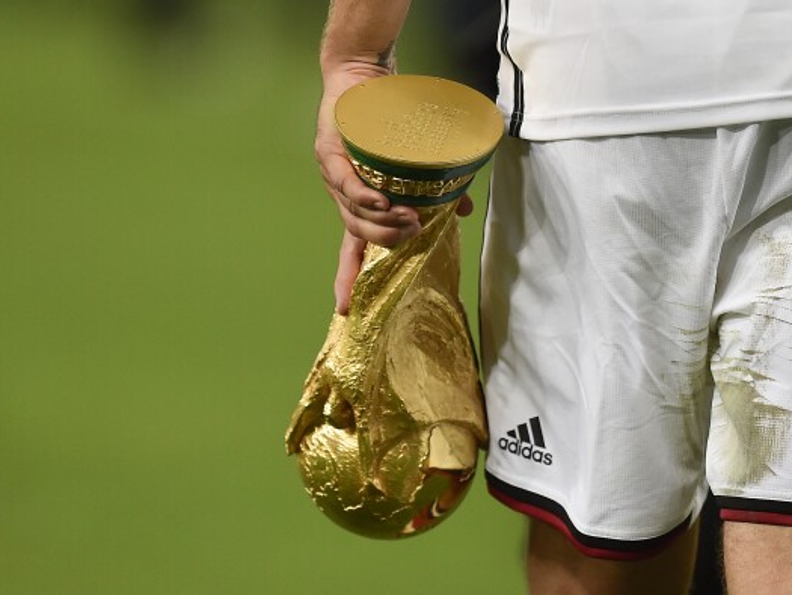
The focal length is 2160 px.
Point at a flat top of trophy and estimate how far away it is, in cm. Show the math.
Pixel: (418, 121)
Opposite edges: (335, 112), (503, 130)
Size in the image = sqrt((503 - 335)**2 + (130 - 112)**2) = 169 px
Actual size ~ 12.7 cm
Depth = focal length * actual size / size in the image = 2160 * 12.7 / 169 = 162.3 cm
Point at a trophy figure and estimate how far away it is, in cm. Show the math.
Pixel: (403, 320)
Opposite edges: (380, 533), (426, 80)
Size in the image = sqrt((426 - 380)**2 + (533 - 80)**2) = 455 px
Actual size ~ 35.8 cm
Depth = focal length * actual size / size in the image = 2160 * 35.8 / 455 = 170.0 cm
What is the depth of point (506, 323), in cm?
174.3
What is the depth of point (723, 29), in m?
1.526
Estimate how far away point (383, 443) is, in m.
1.708
